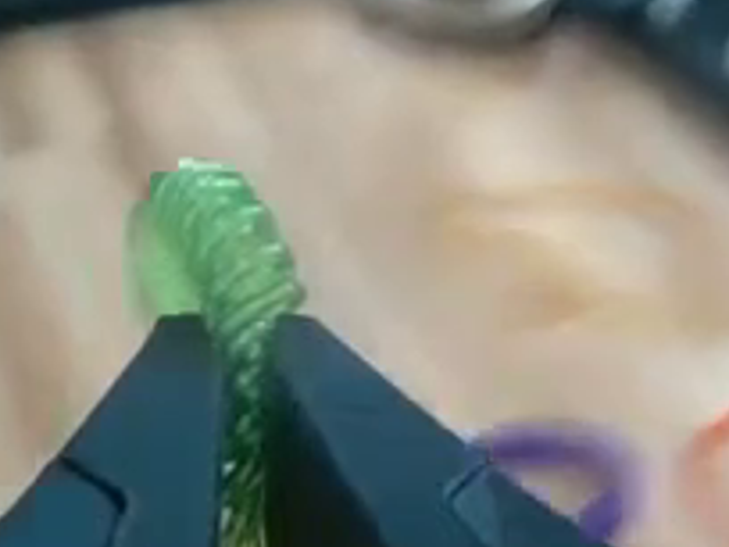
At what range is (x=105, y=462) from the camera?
7.4cm

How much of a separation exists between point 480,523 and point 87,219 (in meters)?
0.384

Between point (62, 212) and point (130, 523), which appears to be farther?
point (62, 212)

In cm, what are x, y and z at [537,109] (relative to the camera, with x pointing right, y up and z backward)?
(7.3, 7.3, -52.3)

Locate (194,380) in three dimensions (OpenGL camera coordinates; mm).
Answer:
(-13, -8, -89)

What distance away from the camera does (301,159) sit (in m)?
0.478

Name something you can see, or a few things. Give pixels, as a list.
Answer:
- small green coil ring (216, 273)

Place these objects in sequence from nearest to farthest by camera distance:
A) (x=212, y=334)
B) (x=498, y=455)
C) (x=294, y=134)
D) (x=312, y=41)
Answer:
(x=212, y=334) < (x=498, y=455) < (x=294, y=134) < (x=312, y=41)

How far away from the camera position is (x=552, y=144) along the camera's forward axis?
50.2 cm

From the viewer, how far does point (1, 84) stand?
505 mm

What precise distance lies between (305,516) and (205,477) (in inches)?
0.53

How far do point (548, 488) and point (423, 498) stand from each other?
0.964 feet

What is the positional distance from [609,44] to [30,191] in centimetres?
28.5

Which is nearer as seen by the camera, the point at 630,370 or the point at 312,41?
the point at 630,370

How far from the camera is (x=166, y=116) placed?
0.495 m

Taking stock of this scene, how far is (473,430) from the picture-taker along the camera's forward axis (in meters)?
0.375

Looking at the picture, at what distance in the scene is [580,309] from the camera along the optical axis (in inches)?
16.72

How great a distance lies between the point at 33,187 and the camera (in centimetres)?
44.9
